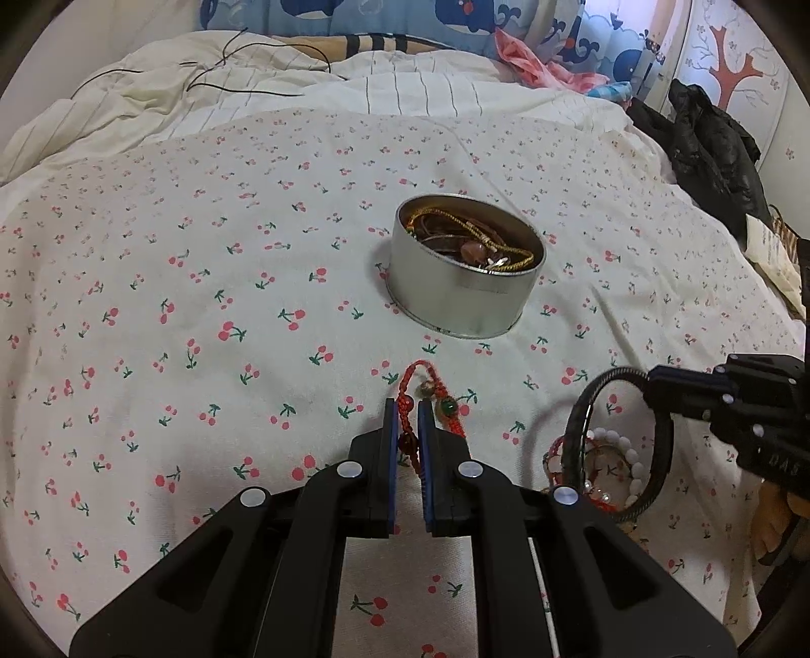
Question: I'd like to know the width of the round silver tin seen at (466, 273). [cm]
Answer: It's about 8.5 cm across.

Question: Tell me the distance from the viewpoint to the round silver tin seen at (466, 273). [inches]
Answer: 5.9 in or so.

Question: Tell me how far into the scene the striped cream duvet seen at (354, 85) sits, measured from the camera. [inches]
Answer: About 16.8 in.

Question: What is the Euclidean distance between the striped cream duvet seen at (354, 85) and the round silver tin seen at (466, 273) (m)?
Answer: Roughly 0.508 m in a straight line.

